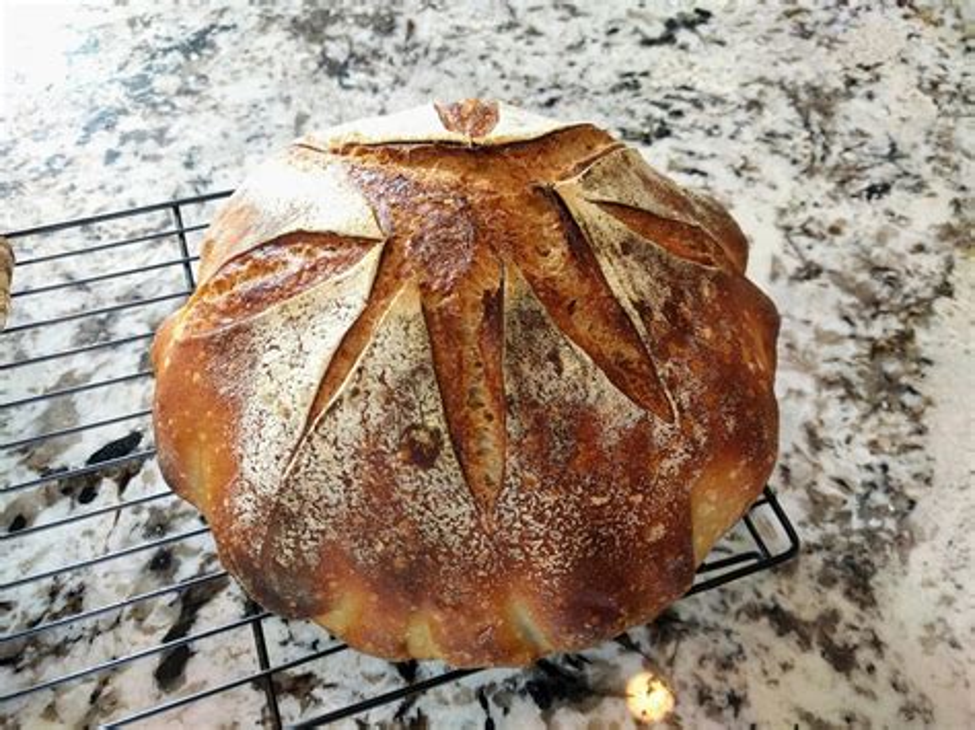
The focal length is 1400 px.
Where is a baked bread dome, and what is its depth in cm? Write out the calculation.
Position in the image: (467, 385)
Opposite edges: (159, 385), (770, 385)
Span in the image = 770 − 159 = 611 px
Actual span ≈ 22.5 cm
Depth = focal length × actual span / span in the image = 1400 × 22.5 / 611 = 51.6 cm
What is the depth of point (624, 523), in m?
0.509
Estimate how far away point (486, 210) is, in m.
0.531
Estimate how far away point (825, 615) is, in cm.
58.7
